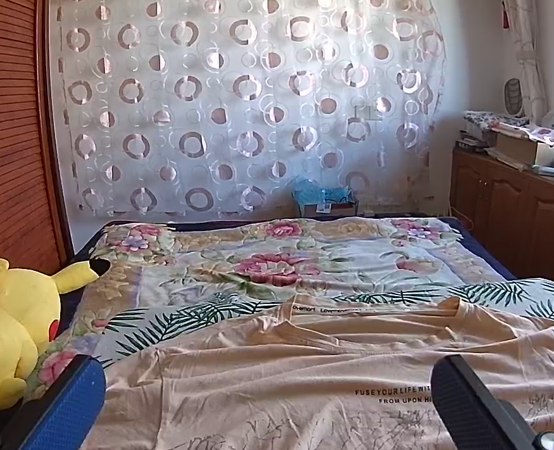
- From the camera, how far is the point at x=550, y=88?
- 1.70 m
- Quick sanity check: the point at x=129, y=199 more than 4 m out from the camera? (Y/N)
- N
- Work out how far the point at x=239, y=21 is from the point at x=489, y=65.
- 1.54 m
